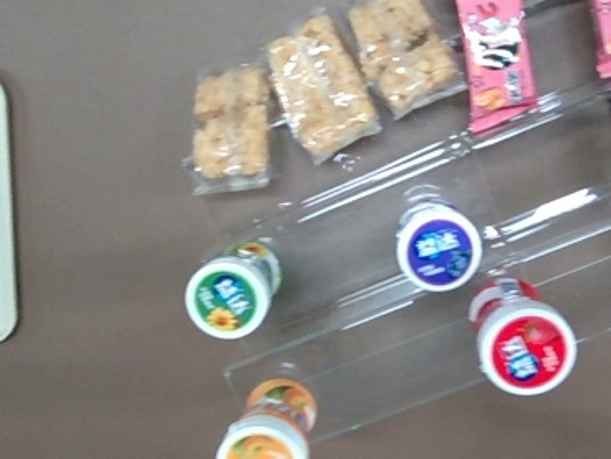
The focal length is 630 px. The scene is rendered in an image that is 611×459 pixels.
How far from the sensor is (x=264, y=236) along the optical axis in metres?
0.601

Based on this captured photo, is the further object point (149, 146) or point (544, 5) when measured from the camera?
point (149, 146)

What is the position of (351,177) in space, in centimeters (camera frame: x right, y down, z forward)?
(4.3, -4.6, 58.1)

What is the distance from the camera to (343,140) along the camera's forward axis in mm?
527

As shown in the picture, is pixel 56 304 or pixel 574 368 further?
pixel 56 304

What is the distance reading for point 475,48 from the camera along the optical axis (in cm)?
48.6

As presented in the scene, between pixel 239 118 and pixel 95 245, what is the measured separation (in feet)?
0.651

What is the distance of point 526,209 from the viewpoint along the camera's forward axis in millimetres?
563

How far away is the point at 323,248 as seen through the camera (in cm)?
59.6

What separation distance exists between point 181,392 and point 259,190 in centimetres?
22.0

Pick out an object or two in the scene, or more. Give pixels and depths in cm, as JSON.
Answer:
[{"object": "green gum", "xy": [228, 295], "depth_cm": 43.5}]

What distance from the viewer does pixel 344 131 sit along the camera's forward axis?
524mm

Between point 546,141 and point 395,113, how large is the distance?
5.75 inches

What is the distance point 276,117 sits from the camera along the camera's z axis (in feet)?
1.843

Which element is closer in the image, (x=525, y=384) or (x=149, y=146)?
(x=525, y=384)

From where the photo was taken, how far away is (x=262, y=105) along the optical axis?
547mm

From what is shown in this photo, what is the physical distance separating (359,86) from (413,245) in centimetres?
17.0

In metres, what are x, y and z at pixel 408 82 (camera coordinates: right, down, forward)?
(0.082, -0.115, 0.506)
